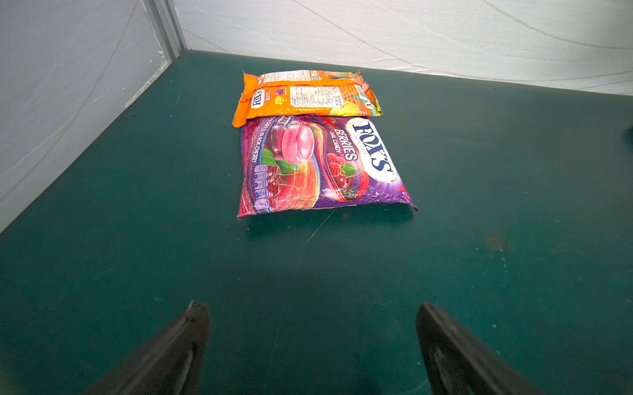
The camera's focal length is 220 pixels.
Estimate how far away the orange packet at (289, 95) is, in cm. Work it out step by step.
True size ≈ 16.7 cm
Endpoints: (239, 100), (371, 89)
Apparent size = √((371 − 239)² + (100 − 89)²) = 132 px
Distance = focal length × true size / apparent size = 220 × 16.7 / 132 = 27.8 cm
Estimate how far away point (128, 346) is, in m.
0.137
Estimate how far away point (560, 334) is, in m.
0.150
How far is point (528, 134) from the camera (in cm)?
27.9
